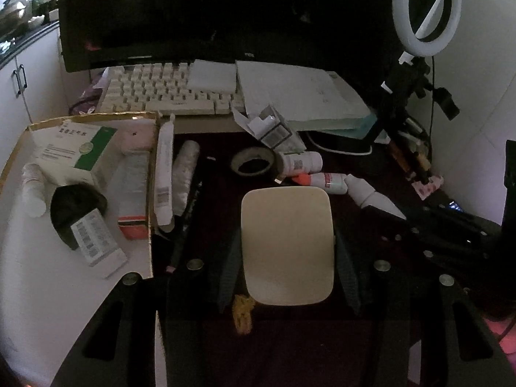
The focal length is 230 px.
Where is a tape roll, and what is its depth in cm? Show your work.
Pixel: (251, 161)
Opposite edges: (230, 168), (274, 156)
Size in the image = sqrt((274 - 230)^2 + (168 - 156)^2) = 46 px
True size ≈ 5.3 cm
Distance = focal length * true size / size in the image = 230 * 5.3 / 46 = 26.5 cm
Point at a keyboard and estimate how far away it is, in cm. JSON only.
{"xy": [162, 92], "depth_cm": 28.9}
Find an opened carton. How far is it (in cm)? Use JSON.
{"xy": [270, 128], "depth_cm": 25.7}
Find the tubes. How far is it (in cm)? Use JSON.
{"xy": [163, 165], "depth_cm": 19.8}
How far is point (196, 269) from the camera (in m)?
0.07
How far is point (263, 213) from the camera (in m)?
0.11
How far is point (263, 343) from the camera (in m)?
0.15
